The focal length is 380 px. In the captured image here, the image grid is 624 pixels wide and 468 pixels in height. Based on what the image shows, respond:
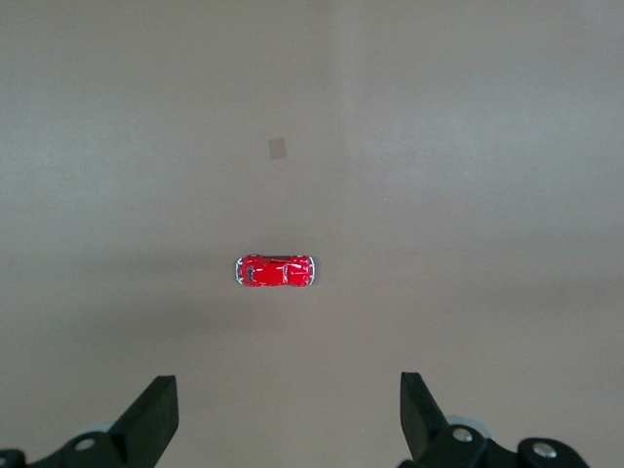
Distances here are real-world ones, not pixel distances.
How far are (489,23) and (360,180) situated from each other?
294mm

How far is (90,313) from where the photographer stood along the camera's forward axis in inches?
22.78

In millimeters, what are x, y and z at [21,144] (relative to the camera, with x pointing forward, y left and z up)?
(543, 425, 136)

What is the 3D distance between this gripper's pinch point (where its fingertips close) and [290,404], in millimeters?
492

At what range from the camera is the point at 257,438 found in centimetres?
61.6

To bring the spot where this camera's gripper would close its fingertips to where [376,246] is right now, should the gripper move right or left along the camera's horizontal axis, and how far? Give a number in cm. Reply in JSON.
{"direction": "right", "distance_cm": 10.5}

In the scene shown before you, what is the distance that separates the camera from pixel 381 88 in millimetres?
551

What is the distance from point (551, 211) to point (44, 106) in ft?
2.531

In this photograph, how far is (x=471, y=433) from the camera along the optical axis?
0.339ft

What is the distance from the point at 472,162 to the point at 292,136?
0.273m

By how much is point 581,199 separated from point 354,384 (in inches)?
18.12

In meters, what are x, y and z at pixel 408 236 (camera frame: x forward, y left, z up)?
(0.581, -0.143, 0.003)

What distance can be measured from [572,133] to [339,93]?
1.180 feet

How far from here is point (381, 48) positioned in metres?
0.544

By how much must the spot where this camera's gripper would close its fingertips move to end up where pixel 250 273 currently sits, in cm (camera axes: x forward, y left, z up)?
(38.7, 8.4, 1.1)

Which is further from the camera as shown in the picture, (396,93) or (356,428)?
(356,428)

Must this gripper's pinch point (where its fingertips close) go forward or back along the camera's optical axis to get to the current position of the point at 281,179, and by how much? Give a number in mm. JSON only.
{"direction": "forward", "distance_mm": 399}

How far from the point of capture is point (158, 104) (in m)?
0.543

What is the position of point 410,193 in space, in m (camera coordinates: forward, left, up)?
(0.572, -0.145, 0.068)

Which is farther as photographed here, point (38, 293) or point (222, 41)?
point (38, 293)

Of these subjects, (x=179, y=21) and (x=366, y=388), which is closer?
(x=179, y=21)

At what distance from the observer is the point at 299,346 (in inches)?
23.52

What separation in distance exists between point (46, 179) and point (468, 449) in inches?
25.35

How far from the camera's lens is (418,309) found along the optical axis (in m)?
0.596

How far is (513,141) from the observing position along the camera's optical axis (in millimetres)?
567
